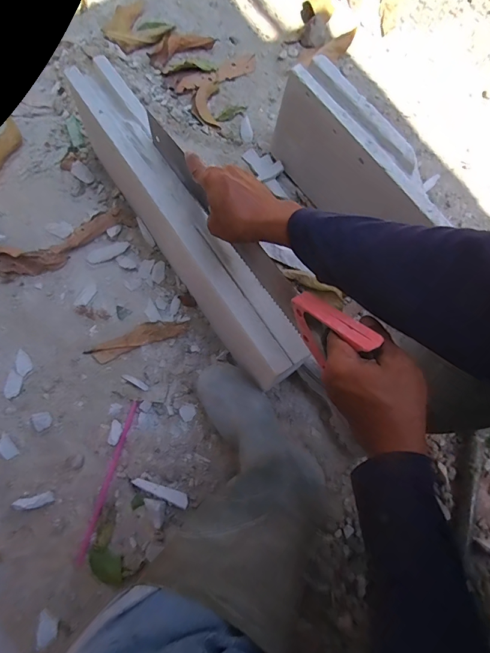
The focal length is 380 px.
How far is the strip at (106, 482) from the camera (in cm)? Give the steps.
Edge pixels: (135, 400), (79, 565)
True size ≈ 27.6 cm
Apparent size = sqrt((135 - 79)^2 + (565 - 400)^2) = 174 px
Distance = focal length * true size / apparent size = 380 * 27.6 / 174 = 60.3 cm
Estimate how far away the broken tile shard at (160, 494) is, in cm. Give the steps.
Edge pixels: (132, 479), (188, 504)
True size ≈ 9.6 cm
Apparent size = sqrt((188 - 132)^2 + (504 - 479)^2) = 61 px
Distance = focal length * true size / apparent size = 380 * 9.6 / 61 = 59.8 cm
